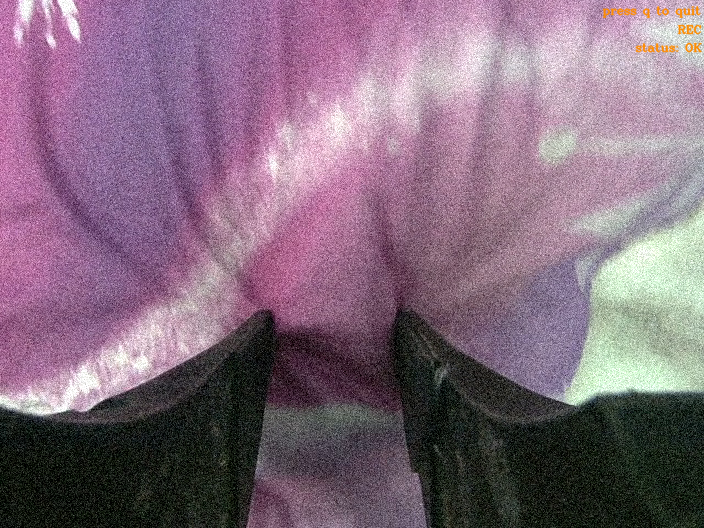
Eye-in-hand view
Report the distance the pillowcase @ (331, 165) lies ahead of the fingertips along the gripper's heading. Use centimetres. 4.0 centimetres
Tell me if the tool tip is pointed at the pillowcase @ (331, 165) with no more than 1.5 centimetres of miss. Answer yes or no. no
